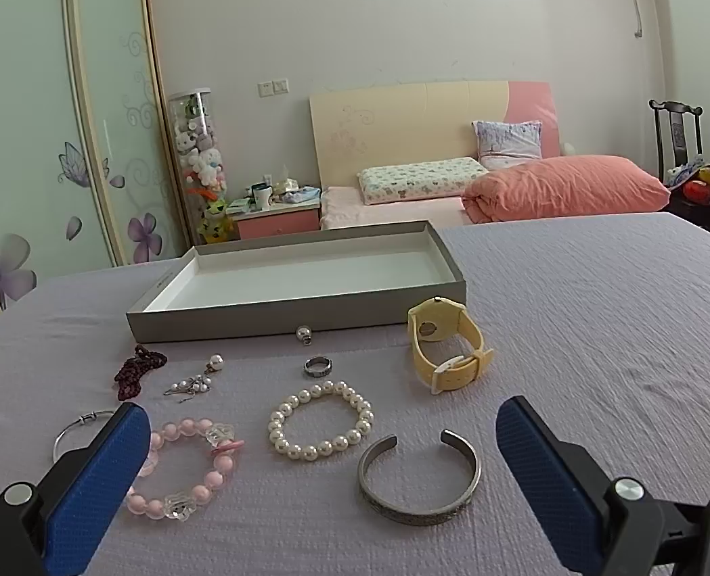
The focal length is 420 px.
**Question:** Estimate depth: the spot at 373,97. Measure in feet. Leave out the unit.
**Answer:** 7.2

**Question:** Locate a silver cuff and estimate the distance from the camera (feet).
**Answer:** 419,487, 0.7 feet

